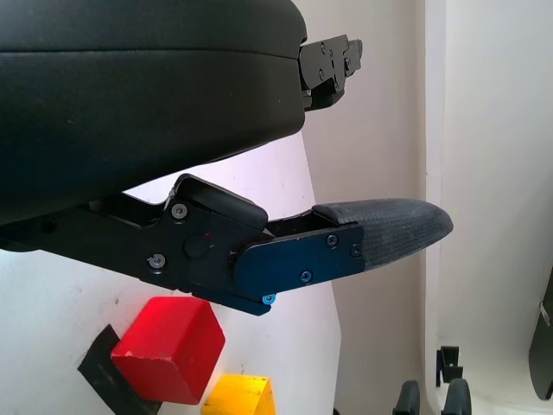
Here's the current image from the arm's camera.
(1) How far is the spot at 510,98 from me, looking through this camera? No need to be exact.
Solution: Measured from the camera, the spot at 510,98 is 47 cm away.
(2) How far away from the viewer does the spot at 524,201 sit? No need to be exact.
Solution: In this image, the depth of the spot at 524,201 is roughly 53 cm.
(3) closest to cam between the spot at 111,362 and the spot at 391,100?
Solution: Comparing how far the spot at 111,362 and the spot at 391,100 are from the camera, the nearer is the spot at 111,362.
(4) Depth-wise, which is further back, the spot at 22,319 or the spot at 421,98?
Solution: Of the spot at 22,319 and the spot at 421,98, the more distant from the viewpoint is the spot at 421,98.
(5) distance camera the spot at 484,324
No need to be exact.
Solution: In this image, the depth of the spot at 484,324 is roughly 67 cm.
